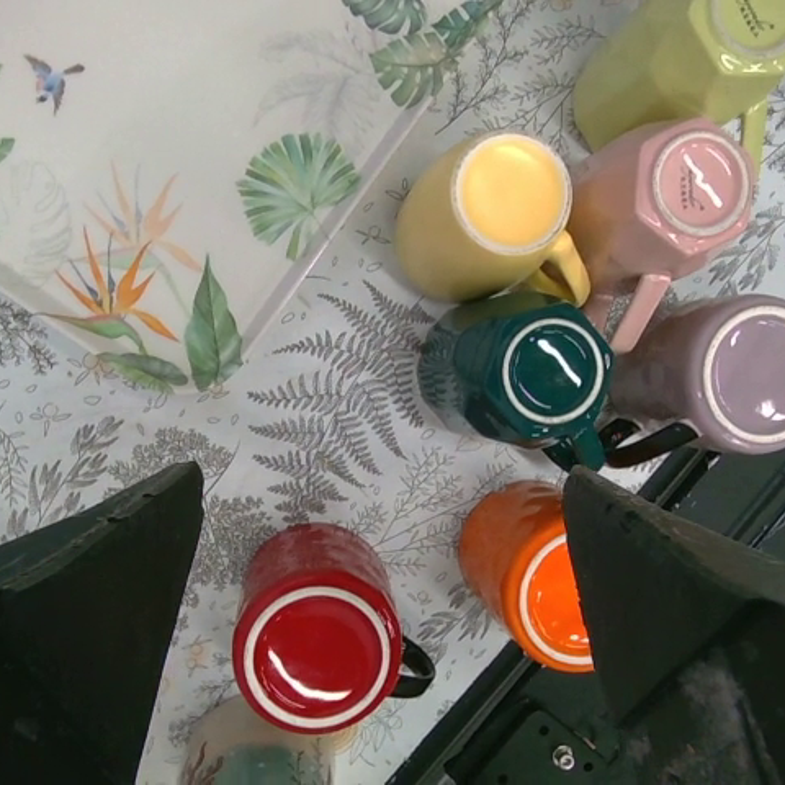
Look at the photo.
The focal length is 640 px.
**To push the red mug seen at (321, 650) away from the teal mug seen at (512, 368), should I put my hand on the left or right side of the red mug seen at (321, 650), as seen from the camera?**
Right

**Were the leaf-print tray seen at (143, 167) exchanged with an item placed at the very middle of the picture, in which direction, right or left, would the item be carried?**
Left

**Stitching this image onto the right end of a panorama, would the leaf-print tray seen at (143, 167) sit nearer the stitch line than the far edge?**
Yes

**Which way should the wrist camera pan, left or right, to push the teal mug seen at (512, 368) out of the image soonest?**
Left

